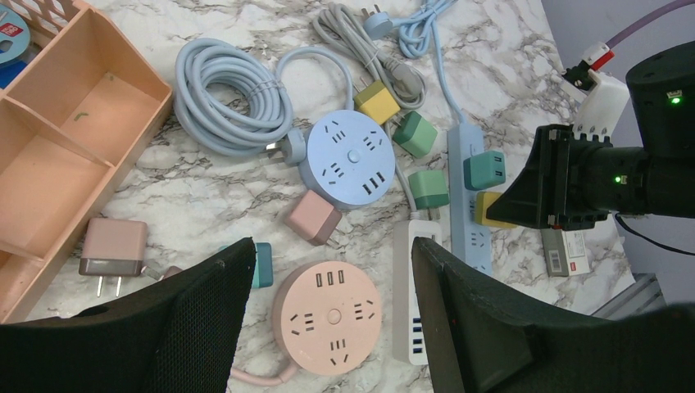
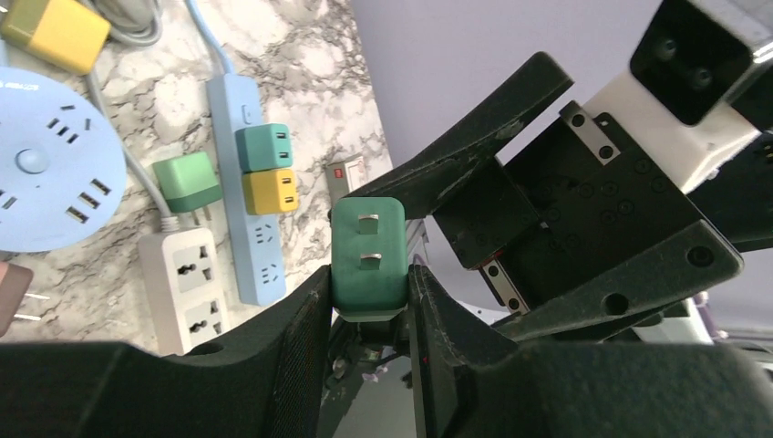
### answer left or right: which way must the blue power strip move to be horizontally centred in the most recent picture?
right

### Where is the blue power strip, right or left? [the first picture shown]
right

